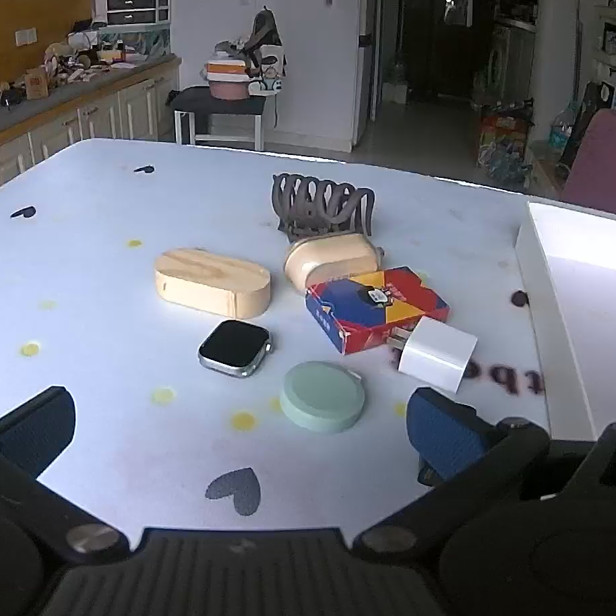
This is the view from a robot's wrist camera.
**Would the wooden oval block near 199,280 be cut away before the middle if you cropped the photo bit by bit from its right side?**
no

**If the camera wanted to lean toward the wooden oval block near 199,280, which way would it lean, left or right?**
left

